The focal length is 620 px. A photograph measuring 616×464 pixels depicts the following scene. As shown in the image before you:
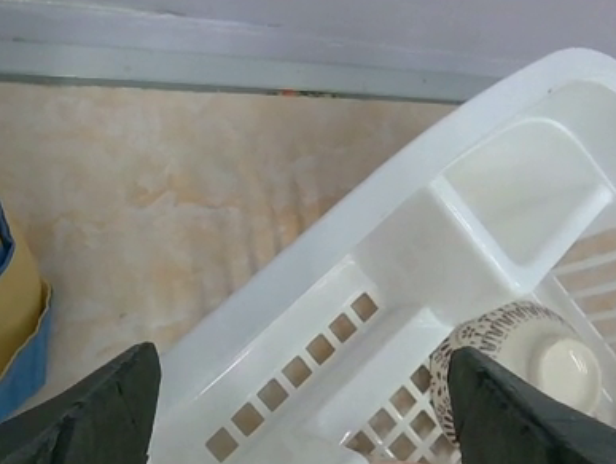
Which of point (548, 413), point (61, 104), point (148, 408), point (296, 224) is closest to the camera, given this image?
point (548, 413)

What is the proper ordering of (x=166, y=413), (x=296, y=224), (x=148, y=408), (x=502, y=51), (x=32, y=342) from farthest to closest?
1. (x=502, y=51)
2. (x=296, y=224)
3. (x=32, y=342)
4. (x=166, y=413)
5. (x=148, y=408)

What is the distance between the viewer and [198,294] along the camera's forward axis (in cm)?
35.9

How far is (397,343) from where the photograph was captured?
1.161 feet

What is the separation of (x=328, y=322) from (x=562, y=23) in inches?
10.76

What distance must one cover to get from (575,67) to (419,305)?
0.151 m

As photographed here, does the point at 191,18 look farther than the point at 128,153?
Yes

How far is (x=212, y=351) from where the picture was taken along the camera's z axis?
0.687ft

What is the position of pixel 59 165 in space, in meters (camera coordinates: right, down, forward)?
(-0.139, -0.037, 0.350)

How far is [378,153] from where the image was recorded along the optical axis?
16.87 inches

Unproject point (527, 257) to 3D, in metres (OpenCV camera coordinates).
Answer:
(0.114, 0.014, 0.323)

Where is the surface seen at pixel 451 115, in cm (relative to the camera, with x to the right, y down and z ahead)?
(6.1, -4.9, 27.3)

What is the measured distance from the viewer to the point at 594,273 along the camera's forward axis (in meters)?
0.395

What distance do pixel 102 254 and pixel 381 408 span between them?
18.8 centimetres

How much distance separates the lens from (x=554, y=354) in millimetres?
355

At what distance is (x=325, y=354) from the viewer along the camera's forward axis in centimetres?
37.0

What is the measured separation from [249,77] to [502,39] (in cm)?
18.8

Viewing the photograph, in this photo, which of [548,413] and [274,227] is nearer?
[548,413]

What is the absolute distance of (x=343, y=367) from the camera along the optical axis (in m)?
0.354

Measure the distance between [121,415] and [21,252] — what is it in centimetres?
20.5

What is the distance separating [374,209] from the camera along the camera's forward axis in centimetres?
24.7

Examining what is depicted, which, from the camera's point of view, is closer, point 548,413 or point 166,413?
point 548,413

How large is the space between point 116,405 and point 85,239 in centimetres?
24.6
